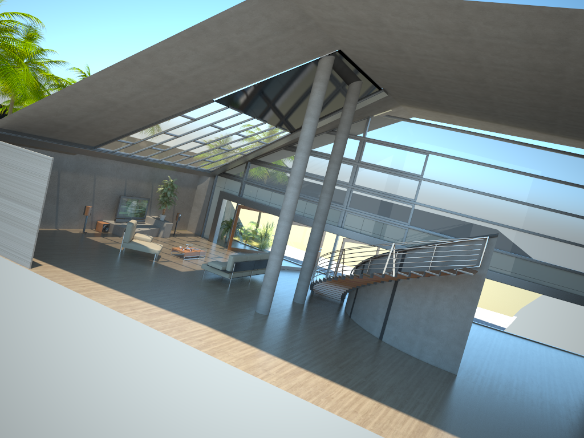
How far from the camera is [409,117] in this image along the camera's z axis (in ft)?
65.4

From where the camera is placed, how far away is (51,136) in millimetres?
14560

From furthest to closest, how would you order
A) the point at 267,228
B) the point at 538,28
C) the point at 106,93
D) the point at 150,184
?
the point at 267,228, the point at 150,184, the point at 106,93, the point at 538,28

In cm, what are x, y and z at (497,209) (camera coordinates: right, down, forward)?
(701, -32, 1729)

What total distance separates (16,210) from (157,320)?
15.7 ft

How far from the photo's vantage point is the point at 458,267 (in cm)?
1258

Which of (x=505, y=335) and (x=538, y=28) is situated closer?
(x=538, y=28)

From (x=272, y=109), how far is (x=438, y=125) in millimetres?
6099

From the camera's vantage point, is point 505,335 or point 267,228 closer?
point 505,335

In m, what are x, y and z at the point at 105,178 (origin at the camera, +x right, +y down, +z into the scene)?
(-6.81, -1.49, 18.50)

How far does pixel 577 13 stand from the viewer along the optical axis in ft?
24.3

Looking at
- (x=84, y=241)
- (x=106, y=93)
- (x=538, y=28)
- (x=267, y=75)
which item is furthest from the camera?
(x=84, y=241)

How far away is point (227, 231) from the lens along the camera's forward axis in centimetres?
2316

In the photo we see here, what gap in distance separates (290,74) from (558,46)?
6.64 metres

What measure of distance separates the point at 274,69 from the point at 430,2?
17.9 feet

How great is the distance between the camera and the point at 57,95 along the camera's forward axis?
39.7 ft

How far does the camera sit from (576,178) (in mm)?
16618

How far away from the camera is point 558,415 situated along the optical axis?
11482 millimetres

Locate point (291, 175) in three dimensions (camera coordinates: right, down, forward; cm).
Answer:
(-1, -112, 1315)

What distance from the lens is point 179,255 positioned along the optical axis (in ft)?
59.0

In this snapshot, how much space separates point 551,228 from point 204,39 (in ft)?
41.9

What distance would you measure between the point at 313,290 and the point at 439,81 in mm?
7803

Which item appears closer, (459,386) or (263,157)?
(459,386)
